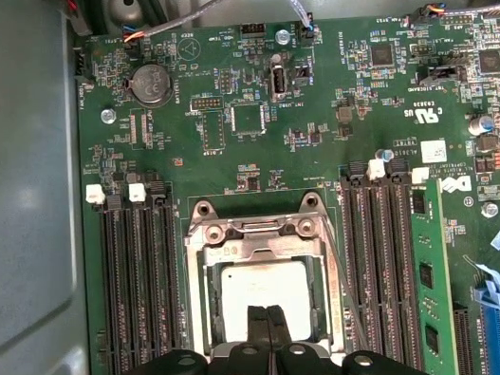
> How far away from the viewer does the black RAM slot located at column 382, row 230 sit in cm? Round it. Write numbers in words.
nineteen centimetres
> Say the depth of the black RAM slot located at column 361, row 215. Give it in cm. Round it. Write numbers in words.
nineteen centimetres
